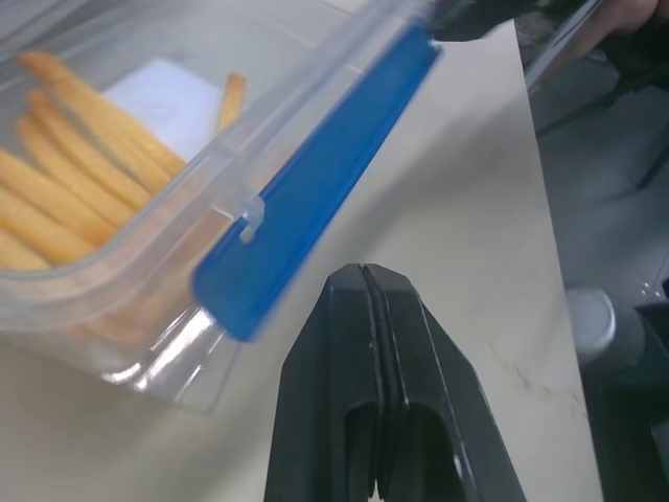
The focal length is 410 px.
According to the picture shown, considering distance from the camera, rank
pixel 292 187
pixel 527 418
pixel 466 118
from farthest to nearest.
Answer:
pixel 466 118 > pixel 527 418 > pixel 292 187

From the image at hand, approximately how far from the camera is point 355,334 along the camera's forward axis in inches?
2.64

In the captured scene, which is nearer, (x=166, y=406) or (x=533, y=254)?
(x=166, y=406)

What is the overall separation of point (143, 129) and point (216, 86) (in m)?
0.051

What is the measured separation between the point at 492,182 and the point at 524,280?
6.2 cm

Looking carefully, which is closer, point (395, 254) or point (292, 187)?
point (292, 187)

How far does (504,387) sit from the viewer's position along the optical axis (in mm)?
168

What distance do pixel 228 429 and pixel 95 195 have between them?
9.4 centimetres

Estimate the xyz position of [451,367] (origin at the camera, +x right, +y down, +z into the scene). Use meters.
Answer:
(0.018, 0.018, 0.064)

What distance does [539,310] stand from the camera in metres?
0.193

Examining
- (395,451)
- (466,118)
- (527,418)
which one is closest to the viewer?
(395,451)

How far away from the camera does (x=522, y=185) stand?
235 mm

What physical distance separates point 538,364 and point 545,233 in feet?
0.251

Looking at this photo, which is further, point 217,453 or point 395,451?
point 217,453

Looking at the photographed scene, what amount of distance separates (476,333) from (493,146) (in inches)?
4.91

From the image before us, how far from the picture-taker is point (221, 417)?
0.452ft

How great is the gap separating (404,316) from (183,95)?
17.4 cm

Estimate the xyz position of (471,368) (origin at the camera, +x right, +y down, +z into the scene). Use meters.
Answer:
(0.022, 0.018, 0.065)

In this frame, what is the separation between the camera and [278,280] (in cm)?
11.1

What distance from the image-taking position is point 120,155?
0.519 ft

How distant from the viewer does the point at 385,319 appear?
0.230 feet

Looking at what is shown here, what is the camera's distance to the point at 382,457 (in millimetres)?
61

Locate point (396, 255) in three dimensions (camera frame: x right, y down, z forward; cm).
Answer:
(2.8, 0.2, 19.0)
